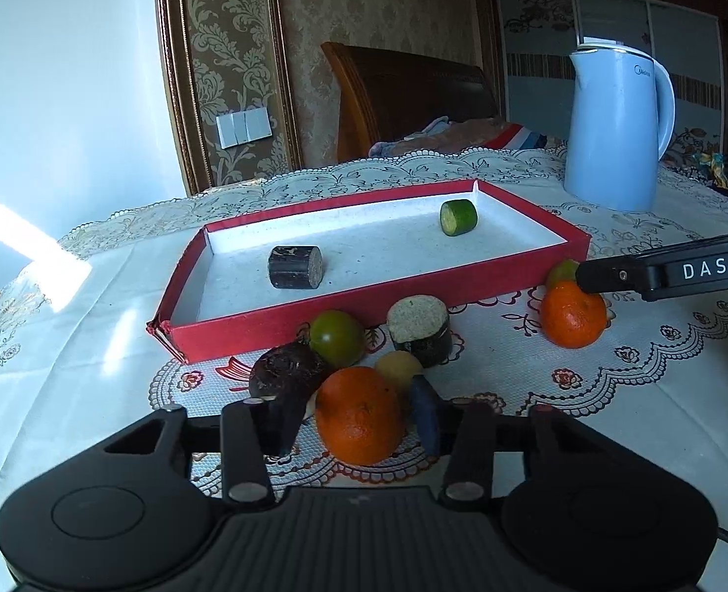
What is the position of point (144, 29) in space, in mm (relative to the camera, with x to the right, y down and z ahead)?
(-511, -625, 581)

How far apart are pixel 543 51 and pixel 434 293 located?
3.74 m

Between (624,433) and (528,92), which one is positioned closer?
(624,433)

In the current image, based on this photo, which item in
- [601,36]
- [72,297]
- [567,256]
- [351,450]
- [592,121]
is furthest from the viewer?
[601,36]

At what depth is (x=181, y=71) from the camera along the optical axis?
0.68 meters

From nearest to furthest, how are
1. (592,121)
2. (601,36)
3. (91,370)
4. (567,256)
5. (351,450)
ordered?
(351,450) < (91,370) < (567,256) < (592,121) < (601,36)

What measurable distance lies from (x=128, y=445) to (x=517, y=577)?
0.09m

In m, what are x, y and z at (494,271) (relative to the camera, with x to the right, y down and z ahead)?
(0.089, -0.017, 0.241)

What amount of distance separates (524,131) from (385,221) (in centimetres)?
187.3

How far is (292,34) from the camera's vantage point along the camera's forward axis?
3.197ft

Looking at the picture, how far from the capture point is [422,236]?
0.35 m

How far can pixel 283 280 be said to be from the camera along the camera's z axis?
27.8cm

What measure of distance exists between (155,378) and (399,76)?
1547 millimetres

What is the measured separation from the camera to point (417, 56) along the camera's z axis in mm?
1537

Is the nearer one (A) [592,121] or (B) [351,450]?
(B) [351,450]

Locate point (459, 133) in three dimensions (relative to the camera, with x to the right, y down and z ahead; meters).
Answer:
(0.404, -0.685, 1.426)

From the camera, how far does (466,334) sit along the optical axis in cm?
22.7

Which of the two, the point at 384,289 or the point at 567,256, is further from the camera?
the point at 567,256

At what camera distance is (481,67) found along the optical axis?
233.4 centimetres

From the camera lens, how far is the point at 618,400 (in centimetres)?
16.2

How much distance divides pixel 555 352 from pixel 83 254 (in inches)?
23.56

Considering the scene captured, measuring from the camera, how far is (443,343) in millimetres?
199

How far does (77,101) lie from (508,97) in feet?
11.85
